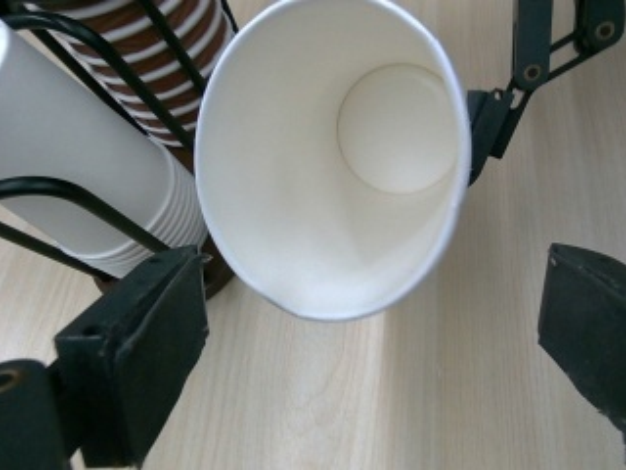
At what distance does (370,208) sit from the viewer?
0.508 feet

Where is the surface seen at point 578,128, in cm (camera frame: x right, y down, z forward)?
(15.8, -6.4, 24.3)

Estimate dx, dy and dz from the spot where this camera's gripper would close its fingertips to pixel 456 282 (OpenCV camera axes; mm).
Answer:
(60, 18, 111)

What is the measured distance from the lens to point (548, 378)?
19.5 centimetres

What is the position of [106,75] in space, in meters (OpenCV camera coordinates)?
(-0.115, -0.089, 0.244)

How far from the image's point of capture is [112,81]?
24.5 centimetres

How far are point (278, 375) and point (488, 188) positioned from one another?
6.21 inches

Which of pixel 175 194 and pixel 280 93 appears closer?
pixel 280 93

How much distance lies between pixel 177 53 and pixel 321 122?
0.393ft

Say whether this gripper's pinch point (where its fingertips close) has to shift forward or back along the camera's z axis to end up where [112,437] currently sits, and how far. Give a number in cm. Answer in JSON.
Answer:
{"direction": "back", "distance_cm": 4.6}

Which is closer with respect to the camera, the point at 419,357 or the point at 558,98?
the point at 419,357

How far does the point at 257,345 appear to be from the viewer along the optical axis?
238 millimetres

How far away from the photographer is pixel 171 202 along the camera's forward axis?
0.226m

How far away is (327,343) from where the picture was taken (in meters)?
0.228

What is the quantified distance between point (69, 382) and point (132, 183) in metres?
0.153

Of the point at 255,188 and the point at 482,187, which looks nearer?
the point at 255,188

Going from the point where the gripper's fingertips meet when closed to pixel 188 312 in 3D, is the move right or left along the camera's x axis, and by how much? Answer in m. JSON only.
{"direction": "left", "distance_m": 0.042}

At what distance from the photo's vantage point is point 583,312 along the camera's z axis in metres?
0.077

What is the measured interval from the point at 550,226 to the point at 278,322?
15.9 cm

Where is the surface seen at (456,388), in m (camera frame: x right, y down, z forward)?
(0.071, 0.075, 0.203)

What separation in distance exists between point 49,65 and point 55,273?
6.68 inches

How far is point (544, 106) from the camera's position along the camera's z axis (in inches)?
10.00

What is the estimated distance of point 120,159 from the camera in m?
0.196

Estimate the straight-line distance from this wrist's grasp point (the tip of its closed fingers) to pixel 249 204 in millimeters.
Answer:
45

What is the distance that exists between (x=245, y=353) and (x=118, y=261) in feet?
0.272

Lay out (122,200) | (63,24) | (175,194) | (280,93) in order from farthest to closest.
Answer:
1. (175,194)
2. (122,200)
3. (63,24)
4. (280,93)

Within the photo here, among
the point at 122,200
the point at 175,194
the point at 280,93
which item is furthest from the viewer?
the point at 175,194
